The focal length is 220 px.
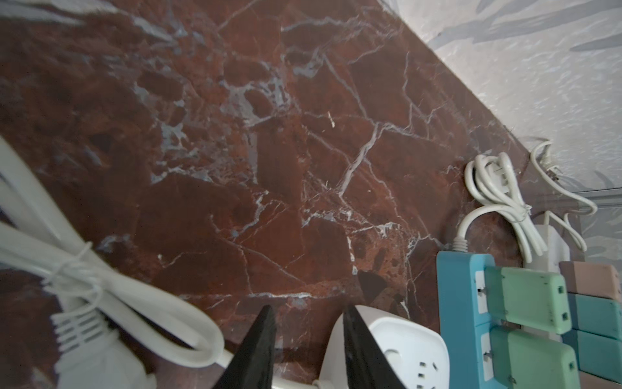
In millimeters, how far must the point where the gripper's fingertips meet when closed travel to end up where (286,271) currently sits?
50

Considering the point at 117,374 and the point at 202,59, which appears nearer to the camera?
the point at 117,374

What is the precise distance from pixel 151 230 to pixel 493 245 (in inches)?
14.48

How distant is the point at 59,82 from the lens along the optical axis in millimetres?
100

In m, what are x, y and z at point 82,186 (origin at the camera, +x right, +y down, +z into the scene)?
(-0.103, -0.003, 0.099)

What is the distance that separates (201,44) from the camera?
134 millimetres

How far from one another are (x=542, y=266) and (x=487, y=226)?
10.7cm

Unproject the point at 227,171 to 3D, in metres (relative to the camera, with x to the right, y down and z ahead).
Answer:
(-0.050, -0.012, 0.131)

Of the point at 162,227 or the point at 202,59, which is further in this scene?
the point at 202,59

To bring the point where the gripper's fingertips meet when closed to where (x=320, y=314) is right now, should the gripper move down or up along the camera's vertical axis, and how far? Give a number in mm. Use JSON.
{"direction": "down", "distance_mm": 26}

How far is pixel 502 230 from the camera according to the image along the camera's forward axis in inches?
11.98

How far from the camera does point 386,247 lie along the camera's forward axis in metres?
0.189

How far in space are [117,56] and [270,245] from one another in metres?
0.124

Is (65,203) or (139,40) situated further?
(139,40)

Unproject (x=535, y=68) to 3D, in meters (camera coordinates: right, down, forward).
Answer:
(0.316, -0.163, 0.306)

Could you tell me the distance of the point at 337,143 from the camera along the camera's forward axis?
17.7 centimetres

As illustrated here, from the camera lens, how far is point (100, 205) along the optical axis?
101mm

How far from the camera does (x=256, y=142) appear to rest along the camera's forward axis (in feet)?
0.469

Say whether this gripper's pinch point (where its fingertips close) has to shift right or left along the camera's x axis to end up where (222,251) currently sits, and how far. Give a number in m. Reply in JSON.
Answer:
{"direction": "left", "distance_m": 0.049}

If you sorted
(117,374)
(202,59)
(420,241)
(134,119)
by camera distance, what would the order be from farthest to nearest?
(420,241) > (202,59) > (134,119) > (117,374)

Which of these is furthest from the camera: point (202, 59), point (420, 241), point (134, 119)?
point (420, 241)

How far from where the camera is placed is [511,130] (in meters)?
0.416

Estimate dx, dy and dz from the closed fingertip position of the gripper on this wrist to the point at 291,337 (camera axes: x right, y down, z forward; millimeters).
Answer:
(-11, 34, 43)

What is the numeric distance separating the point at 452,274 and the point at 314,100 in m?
0.194

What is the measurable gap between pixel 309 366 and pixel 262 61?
0.193 metres

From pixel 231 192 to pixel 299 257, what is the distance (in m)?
0.060

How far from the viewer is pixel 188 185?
0.120m
